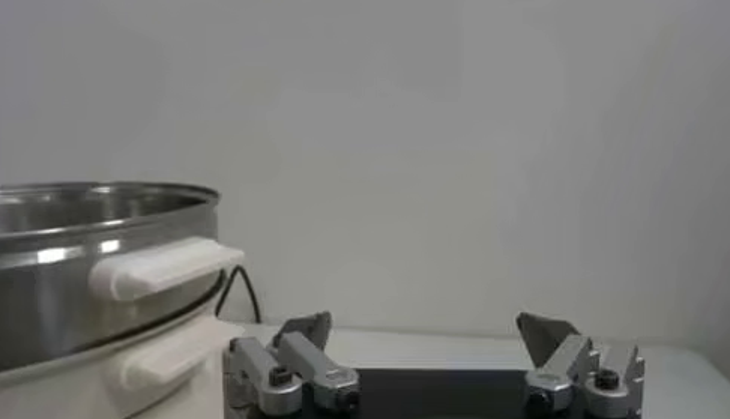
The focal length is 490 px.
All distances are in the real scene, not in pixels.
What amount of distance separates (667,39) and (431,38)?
27.9cm

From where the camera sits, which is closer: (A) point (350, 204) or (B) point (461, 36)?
(B) point (461, 36)

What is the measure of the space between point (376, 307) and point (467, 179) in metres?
0.216

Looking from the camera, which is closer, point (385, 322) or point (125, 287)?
point (125, 287)

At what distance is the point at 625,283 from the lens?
0.605m

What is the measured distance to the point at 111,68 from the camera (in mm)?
712

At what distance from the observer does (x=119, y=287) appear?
27.9 centimetres

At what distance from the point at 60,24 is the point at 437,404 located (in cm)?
79.5

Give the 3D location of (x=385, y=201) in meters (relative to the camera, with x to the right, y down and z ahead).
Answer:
(0.028, -0.010, 0.647)

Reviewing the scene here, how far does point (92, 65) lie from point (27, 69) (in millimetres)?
108

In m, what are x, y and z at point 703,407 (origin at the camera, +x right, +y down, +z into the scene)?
(0.367, 0.215, 0.502)

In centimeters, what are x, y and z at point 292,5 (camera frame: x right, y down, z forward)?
(-9.2, -26.1, 63.5)

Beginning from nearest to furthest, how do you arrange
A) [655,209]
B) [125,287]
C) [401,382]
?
[401,382] < [125,287] < [655,209]

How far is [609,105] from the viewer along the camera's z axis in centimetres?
57.5

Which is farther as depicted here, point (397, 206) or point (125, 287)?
point (397, 206)

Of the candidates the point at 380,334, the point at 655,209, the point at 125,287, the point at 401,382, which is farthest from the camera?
the point at 380,334

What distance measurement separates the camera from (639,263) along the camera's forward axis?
1.958ft

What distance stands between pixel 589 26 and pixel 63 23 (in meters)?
0.708

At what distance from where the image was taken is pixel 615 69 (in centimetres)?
56.7

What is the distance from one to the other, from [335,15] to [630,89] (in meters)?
0.374

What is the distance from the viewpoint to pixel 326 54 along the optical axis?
634 mm

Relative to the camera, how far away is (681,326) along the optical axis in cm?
60.0

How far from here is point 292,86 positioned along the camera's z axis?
0.651 m
